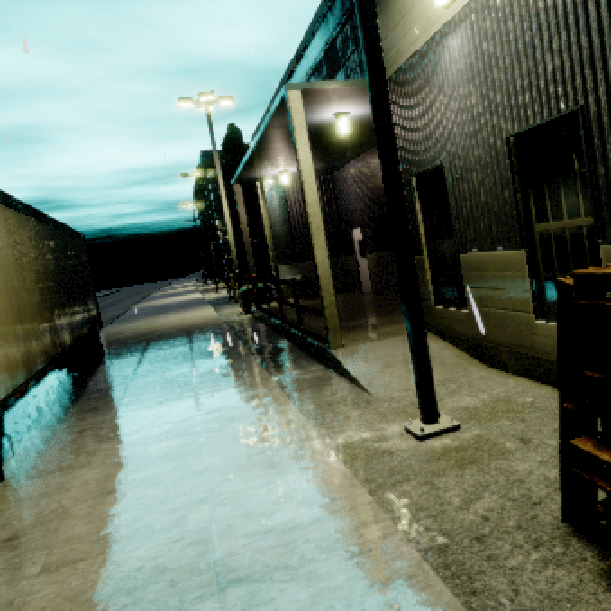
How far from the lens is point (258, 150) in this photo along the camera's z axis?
644 inches

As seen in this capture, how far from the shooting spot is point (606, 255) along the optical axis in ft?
19.1

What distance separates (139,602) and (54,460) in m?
4.40

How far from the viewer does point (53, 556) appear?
515 centimetres

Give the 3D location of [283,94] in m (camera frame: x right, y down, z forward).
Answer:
(-0.34, -3.96, 10.92)

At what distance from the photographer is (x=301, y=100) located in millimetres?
10752

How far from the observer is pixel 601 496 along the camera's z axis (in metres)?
4.34

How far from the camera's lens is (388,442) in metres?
6.65

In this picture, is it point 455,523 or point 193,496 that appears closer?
point 455,523

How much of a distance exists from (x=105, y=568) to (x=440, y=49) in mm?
7947

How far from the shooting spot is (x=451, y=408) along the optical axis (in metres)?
7.38

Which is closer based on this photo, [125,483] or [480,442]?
[480,442]

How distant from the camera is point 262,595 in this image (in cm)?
380

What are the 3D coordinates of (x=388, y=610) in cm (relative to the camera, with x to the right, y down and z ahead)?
(49, 173, 331)

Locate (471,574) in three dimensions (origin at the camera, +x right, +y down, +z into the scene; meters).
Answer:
(1.13, 1.81, 3.82)

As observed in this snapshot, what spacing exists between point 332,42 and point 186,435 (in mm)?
10641

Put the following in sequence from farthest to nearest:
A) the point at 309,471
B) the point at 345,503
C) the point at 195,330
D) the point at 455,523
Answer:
the point at 195,330 > the point at 309,471 > the point at 345,503 > the point at 455,523

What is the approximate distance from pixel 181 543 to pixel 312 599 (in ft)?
5.10

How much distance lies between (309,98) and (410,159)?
2.42 metres

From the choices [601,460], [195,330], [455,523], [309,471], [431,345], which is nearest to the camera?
[601,460]

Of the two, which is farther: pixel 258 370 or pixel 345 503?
pixel 258 370

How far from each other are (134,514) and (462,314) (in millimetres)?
6059

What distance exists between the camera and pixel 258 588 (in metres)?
3.89
